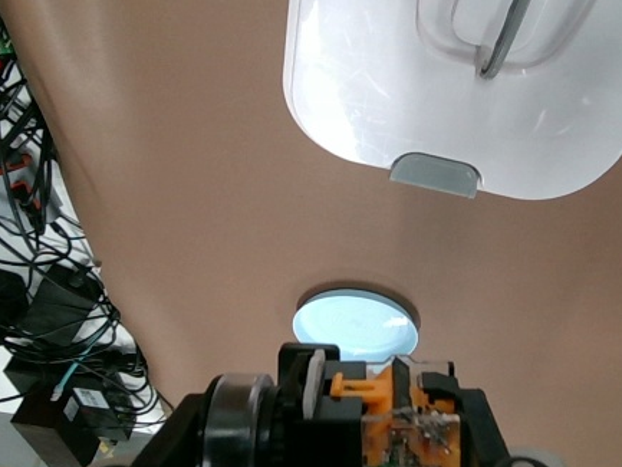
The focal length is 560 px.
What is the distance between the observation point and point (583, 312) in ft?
2.320

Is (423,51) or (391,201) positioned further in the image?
(391,201)

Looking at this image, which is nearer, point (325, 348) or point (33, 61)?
point (325, 348)

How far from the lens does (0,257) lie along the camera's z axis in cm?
87.7

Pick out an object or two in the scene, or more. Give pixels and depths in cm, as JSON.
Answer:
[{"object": "orange switch", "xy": [402, 466], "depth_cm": 13.2}]

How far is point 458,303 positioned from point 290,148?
12.67 inches

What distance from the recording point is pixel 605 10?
286 mm

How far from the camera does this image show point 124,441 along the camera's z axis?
1.232 meters

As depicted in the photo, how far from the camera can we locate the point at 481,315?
2.461ft

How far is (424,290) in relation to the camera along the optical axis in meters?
0.735

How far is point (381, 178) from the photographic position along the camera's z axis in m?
0.605

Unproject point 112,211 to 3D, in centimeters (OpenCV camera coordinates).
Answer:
(-24.9, -2.8, 73.3)

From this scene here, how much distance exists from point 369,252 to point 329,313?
0.453 feet

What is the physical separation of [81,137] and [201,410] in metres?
0.572

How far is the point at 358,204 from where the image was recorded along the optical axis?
642 millimetres

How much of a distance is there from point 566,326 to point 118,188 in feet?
2.004

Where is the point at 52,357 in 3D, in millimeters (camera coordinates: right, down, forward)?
(-437, 209, 1002)
